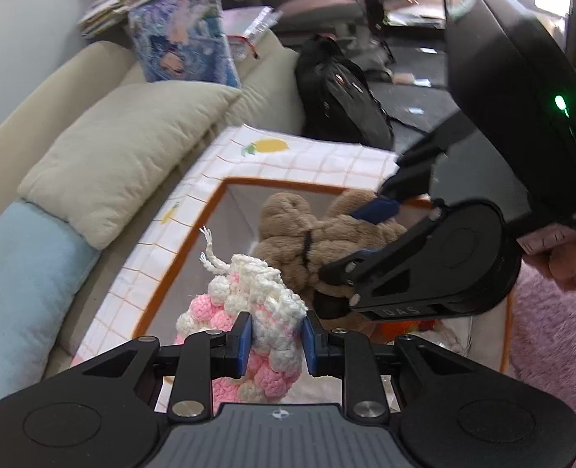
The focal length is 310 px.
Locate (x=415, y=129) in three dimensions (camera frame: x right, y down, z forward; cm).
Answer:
(48.8, -40.1, 106.4)

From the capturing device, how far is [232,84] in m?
0.729

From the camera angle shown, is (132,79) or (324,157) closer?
(324,157)

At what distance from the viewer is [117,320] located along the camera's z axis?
39.3 centimetres

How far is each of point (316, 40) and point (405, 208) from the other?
838 mm

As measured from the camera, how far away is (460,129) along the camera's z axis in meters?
0.147

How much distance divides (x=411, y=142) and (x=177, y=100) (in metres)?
0.828

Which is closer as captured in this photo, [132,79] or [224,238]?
[224,238]

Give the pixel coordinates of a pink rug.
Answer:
(560, 341)

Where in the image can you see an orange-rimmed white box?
(196,234)

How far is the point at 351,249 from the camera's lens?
7.92 inches

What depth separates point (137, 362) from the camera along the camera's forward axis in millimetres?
76

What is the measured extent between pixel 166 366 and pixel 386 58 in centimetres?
165.4

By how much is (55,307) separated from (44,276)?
0.054 meters

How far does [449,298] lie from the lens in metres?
0.096

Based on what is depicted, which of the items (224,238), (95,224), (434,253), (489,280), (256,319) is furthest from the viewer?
(95,224)

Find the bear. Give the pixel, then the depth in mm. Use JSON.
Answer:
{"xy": [312, 234], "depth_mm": 219}

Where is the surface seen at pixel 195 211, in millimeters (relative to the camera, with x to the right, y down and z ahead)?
(-147, -37, 475)

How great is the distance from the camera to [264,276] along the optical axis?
0.473 ft

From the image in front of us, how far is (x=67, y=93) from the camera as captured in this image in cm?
86.7
